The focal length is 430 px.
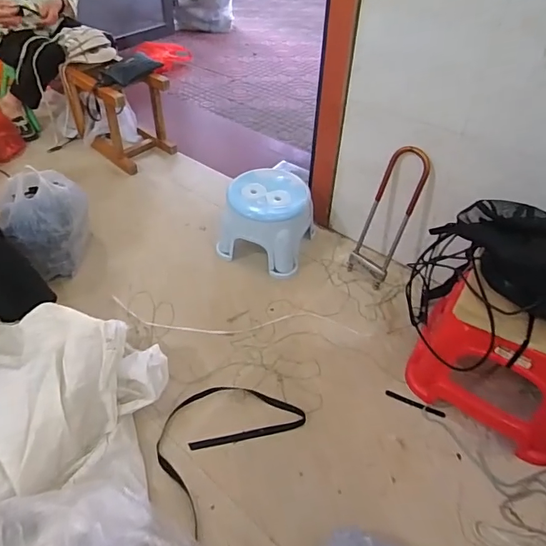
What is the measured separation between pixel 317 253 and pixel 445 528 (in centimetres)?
69.4

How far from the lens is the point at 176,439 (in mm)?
966

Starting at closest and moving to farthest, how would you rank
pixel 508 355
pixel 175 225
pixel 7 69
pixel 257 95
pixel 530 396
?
pixel 508 355, pixel 530 396, pixel 175 225, pixel 7 69, pixel 257 95

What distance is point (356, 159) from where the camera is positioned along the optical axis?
46.95 inches

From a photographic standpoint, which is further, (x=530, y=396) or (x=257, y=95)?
(x=257, y=95)

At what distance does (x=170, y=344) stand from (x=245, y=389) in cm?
21.7

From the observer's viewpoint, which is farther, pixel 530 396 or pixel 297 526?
pixel 530 396

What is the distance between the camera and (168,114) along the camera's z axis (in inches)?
86.45

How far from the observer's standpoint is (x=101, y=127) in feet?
5.360

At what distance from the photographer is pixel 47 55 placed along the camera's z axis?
4.883 ft

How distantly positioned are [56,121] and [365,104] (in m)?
1.353

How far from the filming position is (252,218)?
117.1 cm

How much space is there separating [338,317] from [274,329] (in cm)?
17.8

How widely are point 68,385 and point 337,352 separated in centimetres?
60.9

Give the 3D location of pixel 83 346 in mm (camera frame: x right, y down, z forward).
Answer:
(-377, 132, 876)

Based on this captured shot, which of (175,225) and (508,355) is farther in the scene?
(175,225)

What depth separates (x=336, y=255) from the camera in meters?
1.335

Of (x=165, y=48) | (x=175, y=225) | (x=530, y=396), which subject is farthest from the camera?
(x=165, y=48)

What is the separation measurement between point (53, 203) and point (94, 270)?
247 mm

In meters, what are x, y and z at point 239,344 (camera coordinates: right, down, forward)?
(-0.087, 0.160, 1.116)

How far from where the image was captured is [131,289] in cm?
121.8

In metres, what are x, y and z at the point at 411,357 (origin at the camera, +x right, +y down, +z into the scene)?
(0.332, 0.185, 1.111)

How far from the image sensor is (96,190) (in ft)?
4.938
